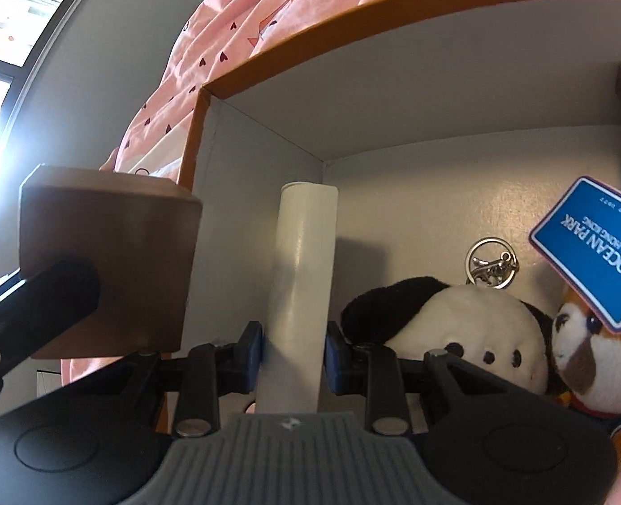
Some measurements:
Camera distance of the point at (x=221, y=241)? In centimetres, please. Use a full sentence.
The point at (x=221, y=241) sits 17.1 centimetres from the camera.

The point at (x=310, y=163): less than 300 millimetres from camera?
Yep

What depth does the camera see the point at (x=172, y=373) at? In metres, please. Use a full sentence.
The z-distance from the camera to the point at (x=172, y=373) is 0.084 metres.

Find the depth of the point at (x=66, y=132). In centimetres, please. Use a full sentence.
The distance between the lens and the point at (x=66, y=132) is 94.3 centimetres.

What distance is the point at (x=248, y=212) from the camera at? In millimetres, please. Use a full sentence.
In camera coordinates, the point at (x=248, y=212) has a depth of 187 millimetres.

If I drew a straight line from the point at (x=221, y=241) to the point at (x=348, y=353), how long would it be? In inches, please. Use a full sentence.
The point at (x=221, y=241) and the point at (x=348, y=353) are 3.8 inches apart.

